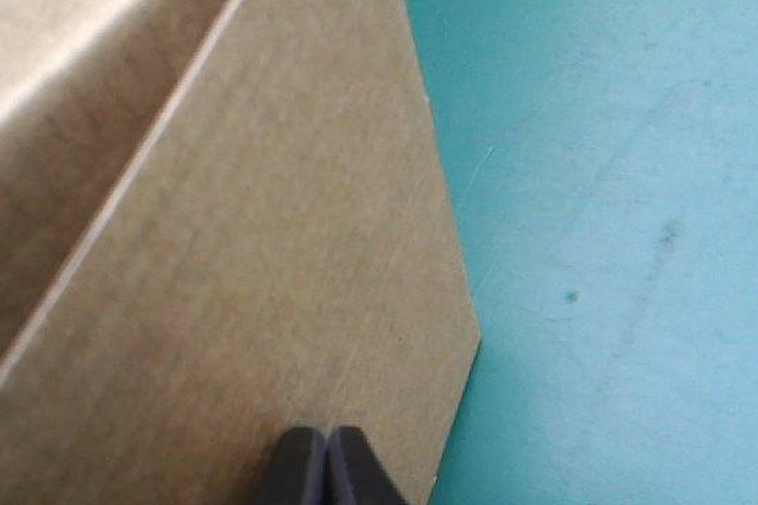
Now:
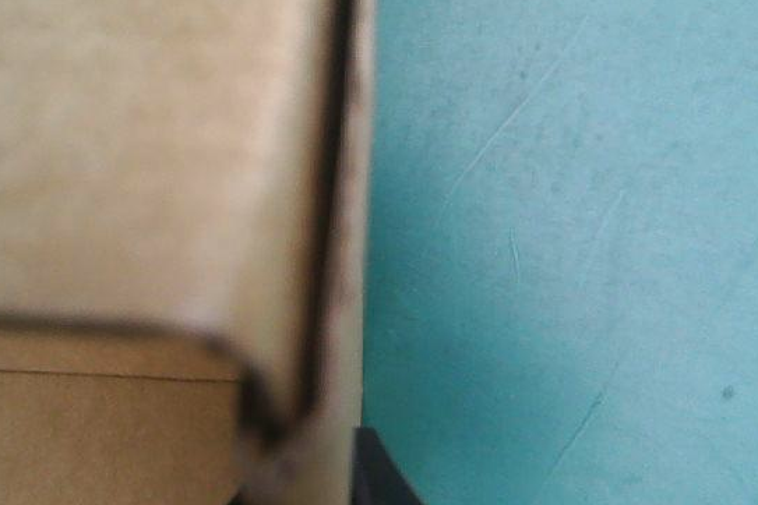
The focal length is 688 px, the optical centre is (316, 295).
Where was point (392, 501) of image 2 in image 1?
on the gripper
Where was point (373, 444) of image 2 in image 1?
on the gripper
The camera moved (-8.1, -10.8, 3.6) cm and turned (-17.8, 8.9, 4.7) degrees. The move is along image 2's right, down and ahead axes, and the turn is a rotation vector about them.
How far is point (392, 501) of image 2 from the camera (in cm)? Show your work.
In image 1: it moves with the camera, so can't triangulate
Depth by eye ≈ 9.2 cm
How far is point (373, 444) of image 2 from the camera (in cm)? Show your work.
In image 1: it moves with the camera, so can't triangulate
Depth by eye ≈ 11.1 cm
